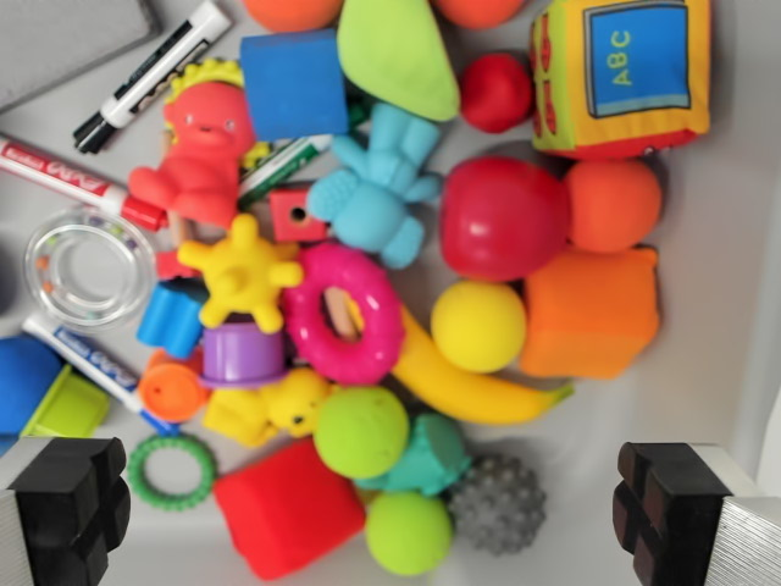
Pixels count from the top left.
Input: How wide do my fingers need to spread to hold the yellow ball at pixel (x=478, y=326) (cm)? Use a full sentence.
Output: The estimated width of the yellow ball at pixel (x=478, y=326) is 5.9 cm.
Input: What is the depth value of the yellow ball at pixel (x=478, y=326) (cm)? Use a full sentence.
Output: The camera sees the yellow ball at pixel (x=478, y=326) at a depth of 37.7 cm.
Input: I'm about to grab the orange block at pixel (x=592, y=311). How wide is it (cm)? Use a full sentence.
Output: The width across the orange block at pixel (x=592, y=311) works out to 8.2 cm.
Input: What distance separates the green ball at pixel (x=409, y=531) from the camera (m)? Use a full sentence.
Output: The distance from the camera to the green ball at pixel (x=409, y=531) is 0.419 m.
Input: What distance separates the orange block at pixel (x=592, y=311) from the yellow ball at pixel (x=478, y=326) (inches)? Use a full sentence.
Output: A straight line from the orange block at pixel (x=592, y=311) to the yellow ball at pixel (x=478, y=326) would be 2.9 in long.
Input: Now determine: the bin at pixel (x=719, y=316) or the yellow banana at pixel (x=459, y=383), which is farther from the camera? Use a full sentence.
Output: Measured from the camera, the farther of the bin at pixel (x=719, y=316) and the yellow banana at pixel (x=459, y=383) is the yellow banana.
